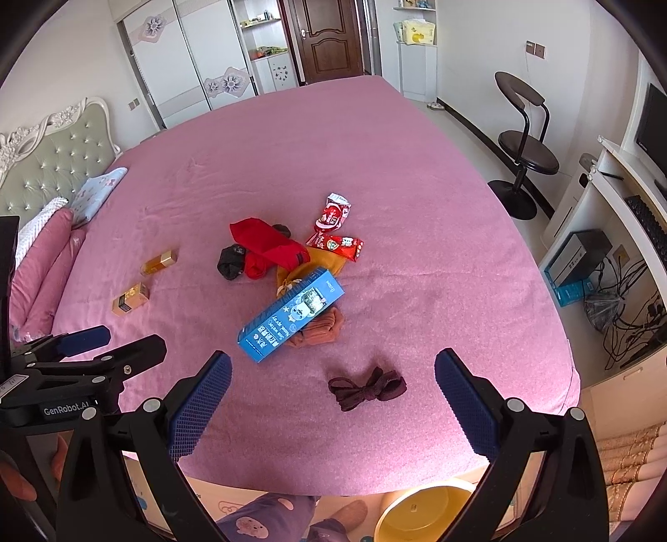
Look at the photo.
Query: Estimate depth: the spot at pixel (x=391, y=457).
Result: Approx. 295 mm
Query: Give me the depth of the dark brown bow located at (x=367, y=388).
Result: Approx. 347 mm
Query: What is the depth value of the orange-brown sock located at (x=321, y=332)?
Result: Approx. 385 mm
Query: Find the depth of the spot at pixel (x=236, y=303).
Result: Approx. 479 mm
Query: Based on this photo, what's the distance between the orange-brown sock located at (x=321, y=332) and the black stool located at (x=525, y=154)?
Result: Approx. 1339 mm
